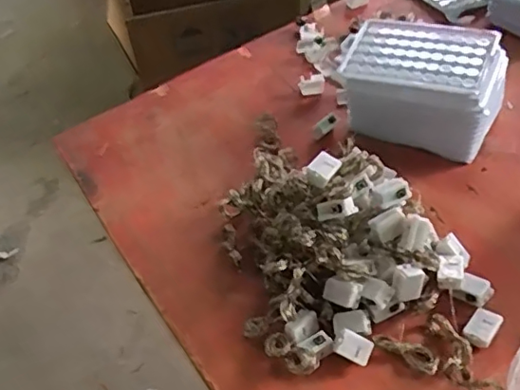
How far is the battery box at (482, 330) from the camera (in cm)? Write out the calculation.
Edge pixels: (493, 312), (472, 345)
Actual size ≈ 3.0 cm
Apparent size = √((493 − 472)² + (345 − 312)²) = 39 px
Focal length ≈ 560 px
Distance from the camera = focal length × actual size ÷ apparent size = 560 × 3.0 ÷ 39 = 43.1 cm
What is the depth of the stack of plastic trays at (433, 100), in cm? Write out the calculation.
Edge pixels: (338, 72), (506, 72)
Actual size ≈ 16.6 cm
Apparent size = 506 − 338 = 168 px
Distance from the camera = focal length × actual size ÷ apparent size = 560 × 16.6 ÷ 168 = 55.3 cm
